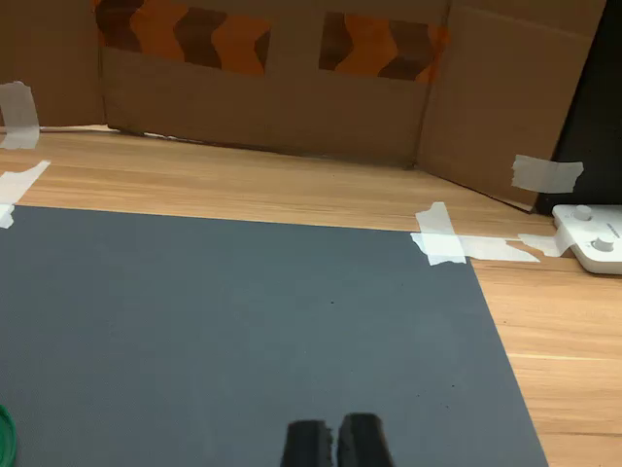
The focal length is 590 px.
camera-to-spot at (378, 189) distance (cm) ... 55
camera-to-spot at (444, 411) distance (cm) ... 34
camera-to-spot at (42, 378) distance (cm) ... 34
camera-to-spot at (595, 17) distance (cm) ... 44
